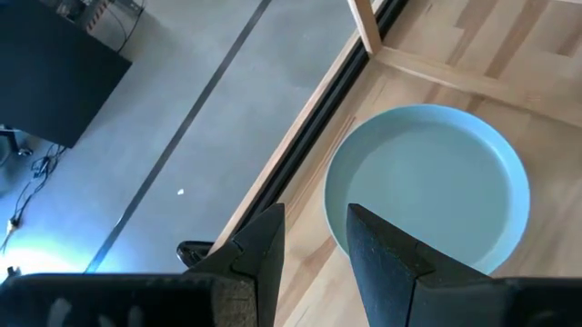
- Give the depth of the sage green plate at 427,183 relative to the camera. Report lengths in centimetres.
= 30.2
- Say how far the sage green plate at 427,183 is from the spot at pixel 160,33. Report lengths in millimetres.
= 2532
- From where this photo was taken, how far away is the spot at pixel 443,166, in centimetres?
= 30.0
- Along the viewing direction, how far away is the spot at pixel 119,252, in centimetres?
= 179.0
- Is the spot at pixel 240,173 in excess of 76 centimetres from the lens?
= Yes
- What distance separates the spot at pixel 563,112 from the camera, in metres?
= 0.265
